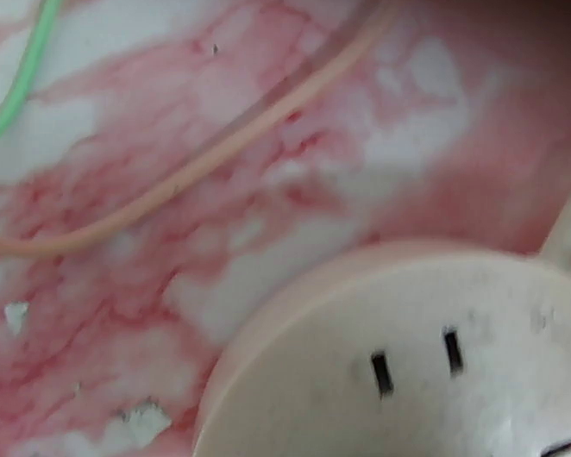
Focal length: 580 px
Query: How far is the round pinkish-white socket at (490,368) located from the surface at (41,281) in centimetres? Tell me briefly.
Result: Approximately 9.2 centimetres.
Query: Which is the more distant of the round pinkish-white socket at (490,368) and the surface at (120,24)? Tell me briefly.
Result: The farther one is the surface at (120,24).
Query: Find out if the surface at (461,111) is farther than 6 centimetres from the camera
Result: Yes.
